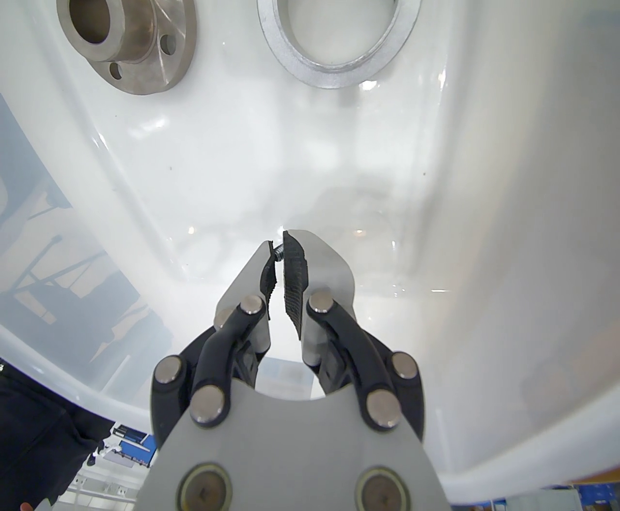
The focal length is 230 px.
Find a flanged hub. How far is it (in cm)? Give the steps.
Pixel: (144, 72)
Opposite edges: (73, 47), (194, 47)
Span in pixels = 194 - 73 = 121 px
Real span ~ 4.3 cm
Depth = focal length * real span / span in pixels = 230 * 4.3 / 121 = 8.2 cm
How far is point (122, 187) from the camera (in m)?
0.146
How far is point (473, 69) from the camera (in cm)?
7.7
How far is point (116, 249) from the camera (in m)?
0.188
